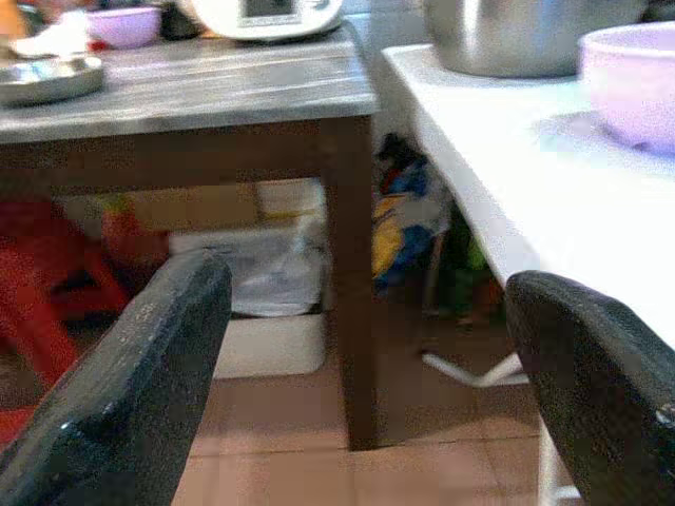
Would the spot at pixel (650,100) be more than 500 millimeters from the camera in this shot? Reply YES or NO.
NO
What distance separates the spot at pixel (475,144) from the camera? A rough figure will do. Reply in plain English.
About 317 millimeters from the camera.
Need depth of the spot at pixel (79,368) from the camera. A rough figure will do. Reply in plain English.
It's roughly 61 millimeters from the lens.
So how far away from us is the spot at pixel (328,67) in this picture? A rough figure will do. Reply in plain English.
566 millimeters or so.
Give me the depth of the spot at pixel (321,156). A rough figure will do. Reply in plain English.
Roughly 487 millimeters from the viewpoint.
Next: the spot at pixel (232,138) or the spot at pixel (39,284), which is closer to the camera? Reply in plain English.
the spot at pixel (232,138)
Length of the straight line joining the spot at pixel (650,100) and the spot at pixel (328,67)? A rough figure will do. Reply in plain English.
Estimated: 404 millimeters.
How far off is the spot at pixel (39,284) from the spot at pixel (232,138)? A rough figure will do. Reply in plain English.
Around 576 millimeters, point to point.
